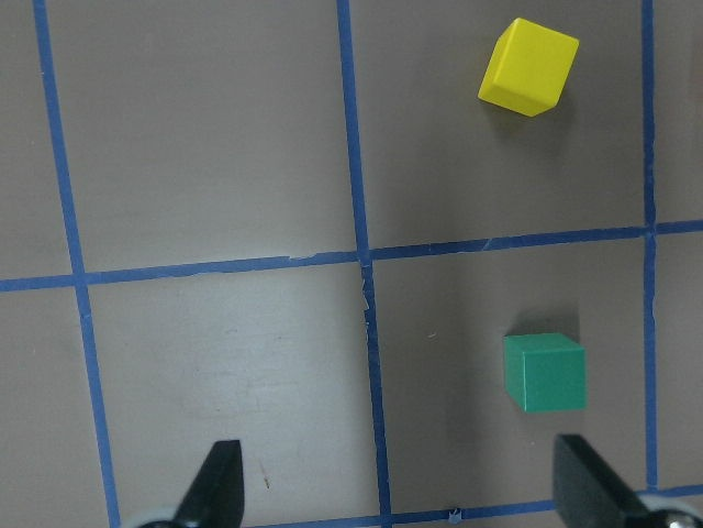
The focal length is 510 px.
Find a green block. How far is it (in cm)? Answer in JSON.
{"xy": [545, 363], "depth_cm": 38.9}
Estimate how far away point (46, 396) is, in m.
0.437
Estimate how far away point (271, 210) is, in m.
0.422
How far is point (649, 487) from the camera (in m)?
0.457
